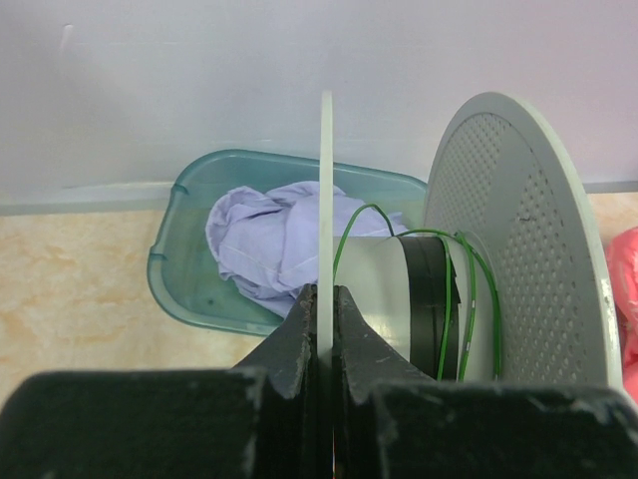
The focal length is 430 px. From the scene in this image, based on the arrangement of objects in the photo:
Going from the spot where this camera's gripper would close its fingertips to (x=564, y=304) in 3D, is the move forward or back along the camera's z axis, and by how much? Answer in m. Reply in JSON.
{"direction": "back", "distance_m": 0.038}

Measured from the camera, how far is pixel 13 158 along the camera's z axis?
1.824ft

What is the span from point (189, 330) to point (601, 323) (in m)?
0.503

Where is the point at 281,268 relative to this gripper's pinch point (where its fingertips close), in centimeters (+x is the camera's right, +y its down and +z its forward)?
(-4.7, 1.5, 36.0)

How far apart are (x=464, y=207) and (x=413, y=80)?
39.6cm

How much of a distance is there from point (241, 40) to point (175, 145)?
18.5cm

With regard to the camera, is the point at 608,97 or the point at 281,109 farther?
the point at 608,97

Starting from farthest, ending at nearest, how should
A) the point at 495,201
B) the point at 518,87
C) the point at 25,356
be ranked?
1. the point at 518,87
2. the point at 25,356
3. the point at 495,201

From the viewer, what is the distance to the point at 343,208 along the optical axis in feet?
1.866

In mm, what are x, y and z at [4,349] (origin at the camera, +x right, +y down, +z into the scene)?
(-366, 128, 503)

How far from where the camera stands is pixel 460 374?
149mm

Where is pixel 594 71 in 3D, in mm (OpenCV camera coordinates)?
(359, -218, 548)

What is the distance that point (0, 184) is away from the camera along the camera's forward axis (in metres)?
0.591

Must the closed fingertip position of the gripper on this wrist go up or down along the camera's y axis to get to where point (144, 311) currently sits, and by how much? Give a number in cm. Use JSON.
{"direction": "down", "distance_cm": 7.1}

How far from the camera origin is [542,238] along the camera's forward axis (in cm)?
12.3

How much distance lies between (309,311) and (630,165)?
840 mm

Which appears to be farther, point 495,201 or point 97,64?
point 97,64

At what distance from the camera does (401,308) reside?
0.152m

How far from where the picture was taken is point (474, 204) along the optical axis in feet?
0.570

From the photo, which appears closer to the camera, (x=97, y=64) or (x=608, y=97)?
(x=97, y=64)

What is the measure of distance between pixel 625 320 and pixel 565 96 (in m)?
0.325

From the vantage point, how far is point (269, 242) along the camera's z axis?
1.704 feet

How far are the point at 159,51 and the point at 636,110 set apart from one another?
0.657 meters

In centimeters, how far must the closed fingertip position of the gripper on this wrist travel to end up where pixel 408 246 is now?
4.2

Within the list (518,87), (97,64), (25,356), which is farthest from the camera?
(518,87)

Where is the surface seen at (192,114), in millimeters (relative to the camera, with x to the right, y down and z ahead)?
(-157, -156, 538)

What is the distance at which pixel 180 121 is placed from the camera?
546 millimetres
